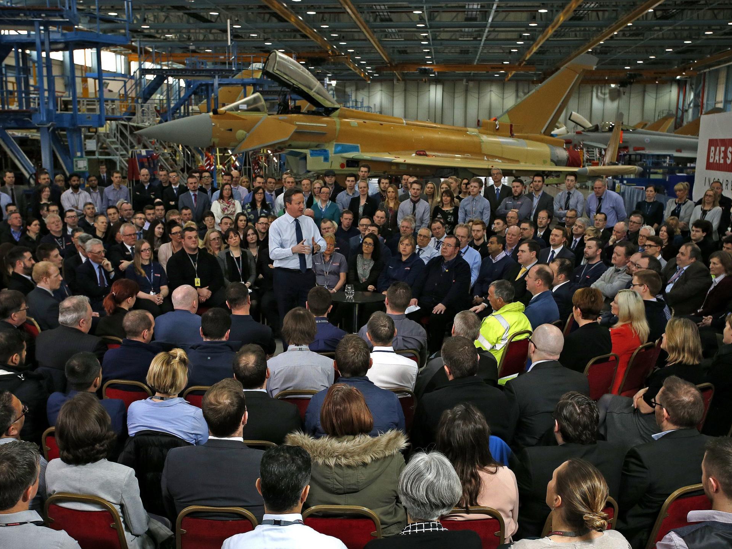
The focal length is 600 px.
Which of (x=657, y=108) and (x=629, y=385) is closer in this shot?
(x=629, y=385)

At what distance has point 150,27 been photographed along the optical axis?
20.3 m

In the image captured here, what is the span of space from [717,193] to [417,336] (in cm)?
601

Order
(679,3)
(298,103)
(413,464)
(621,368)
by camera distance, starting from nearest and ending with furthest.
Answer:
(413,464)
(621,368)
(298,103)
(679,3)

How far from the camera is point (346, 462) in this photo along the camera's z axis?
2413 mm

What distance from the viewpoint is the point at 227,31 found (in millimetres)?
22182

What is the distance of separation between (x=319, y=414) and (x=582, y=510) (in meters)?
1.34

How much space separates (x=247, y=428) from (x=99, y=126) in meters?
10.5

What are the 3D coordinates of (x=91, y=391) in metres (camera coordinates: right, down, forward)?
(-1.43, 0.61, 3.10)

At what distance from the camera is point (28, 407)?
3.07 meters

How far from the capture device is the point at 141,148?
1753cm

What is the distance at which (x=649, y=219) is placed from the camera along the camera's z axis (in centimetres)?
888

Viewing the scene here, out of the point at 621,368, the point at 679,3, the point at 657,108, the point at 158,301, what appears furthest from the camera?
the point at 657,108

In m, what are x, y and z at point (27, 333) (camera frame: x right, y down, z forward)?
(-2.42, 0.42, 4.26)

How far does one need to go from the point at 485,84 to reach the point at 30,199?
32804 mm

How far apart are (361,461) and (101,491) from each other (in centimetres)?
104

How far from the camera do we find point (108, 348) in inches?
163

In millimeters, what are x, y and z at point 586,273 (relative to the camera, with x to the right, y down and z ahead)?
(2191, -11, 6042)

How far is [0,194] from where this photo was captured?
27.1 feet

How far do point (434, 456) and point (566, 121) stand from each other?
40.7 meters

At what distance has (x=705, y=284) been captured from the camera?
5339 mm

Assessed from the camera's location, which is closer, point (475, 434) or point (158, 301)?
point (475, 434)
